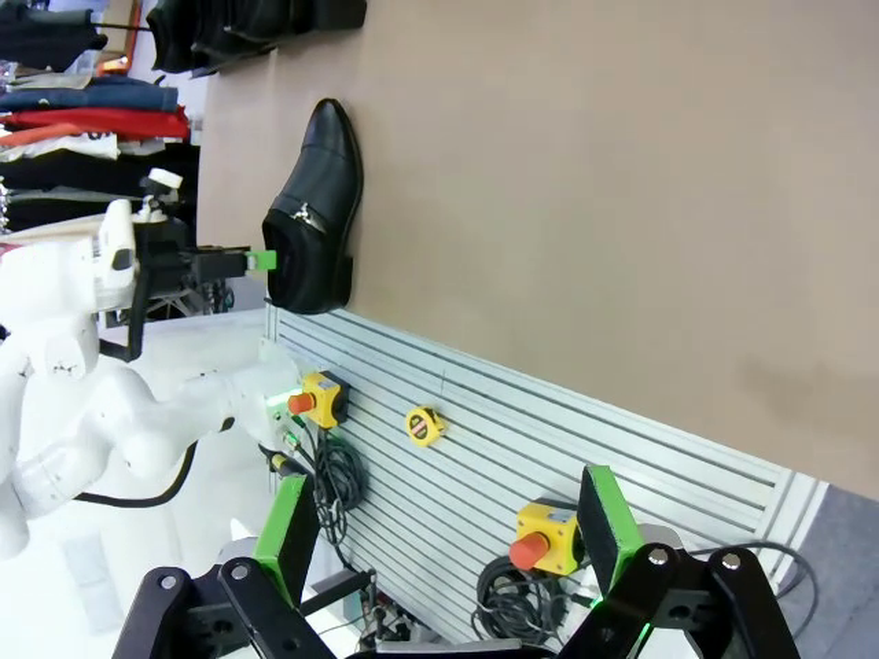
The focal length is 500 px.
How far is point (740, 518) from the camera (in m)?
0.458
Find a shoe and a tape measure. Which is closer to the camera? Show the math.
Shoe: pixel (306, 225), depth: about 55.6 cm
Tape measure: pixel (426, 426), depth: about 74.4 cm
Compare the depths: 55.6 < 74.4
Answer: shoe
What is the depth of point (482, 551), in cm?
72.9
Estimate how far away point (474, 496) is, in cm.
72.6
